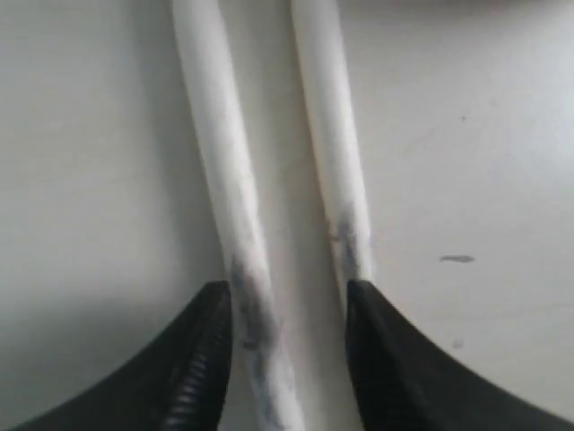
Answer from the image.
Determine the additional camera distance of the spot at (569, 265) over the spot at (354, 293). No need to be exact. Roughly 7 centimetres.
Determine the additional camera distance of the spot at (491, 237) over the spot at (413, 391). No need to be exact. Roughly 10 centimetres.
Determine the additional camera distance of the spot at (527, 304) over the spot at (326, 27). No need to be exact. Roughly 3 centimetres.
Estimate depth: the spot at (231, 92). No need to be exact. It's about 14 centimetres away.
